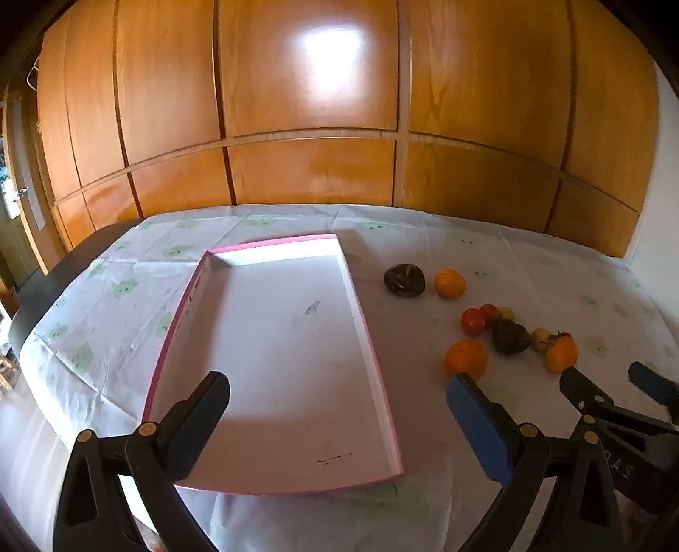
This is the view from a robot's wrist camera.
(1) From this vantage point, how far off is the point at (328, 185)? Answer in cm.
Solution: 51.1
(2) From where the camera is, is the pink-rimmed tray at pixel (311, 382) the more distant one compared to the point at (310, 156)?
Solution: nope
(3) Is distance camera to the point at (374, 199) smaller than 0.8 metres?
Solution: yep
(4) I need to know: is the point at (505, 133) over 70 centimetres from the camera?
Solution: nope
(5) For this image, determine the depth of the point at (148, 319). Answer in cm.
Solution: 27.1
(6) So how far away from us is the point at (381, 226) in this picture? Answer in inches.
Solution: 17.1
